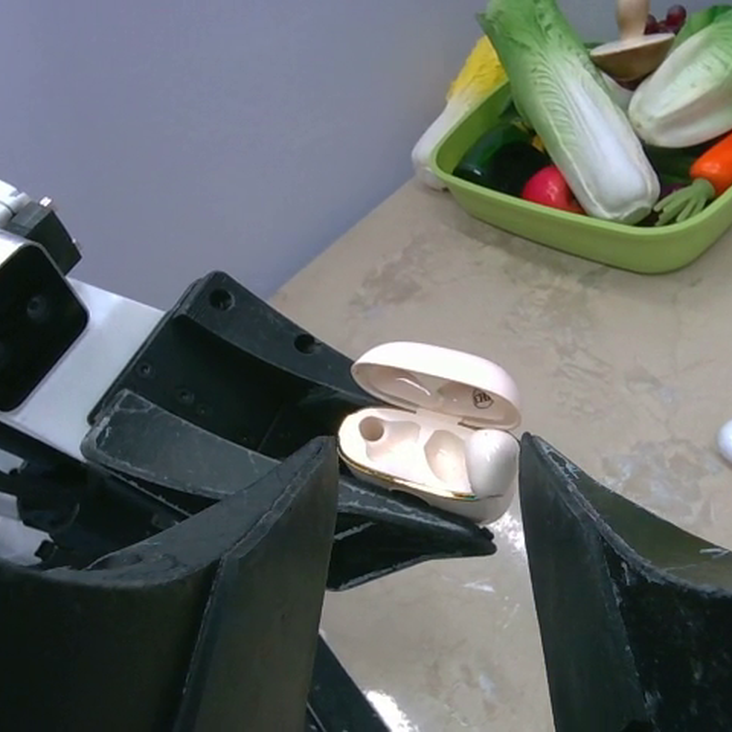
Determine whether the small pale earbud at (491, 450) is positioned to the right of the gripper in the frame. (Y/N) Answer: Y
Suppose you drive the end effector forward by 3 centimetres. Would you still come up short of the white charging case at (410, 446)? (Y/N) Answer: N
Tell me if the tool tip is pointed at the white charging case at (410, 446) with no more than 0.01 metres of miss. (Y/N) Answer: N
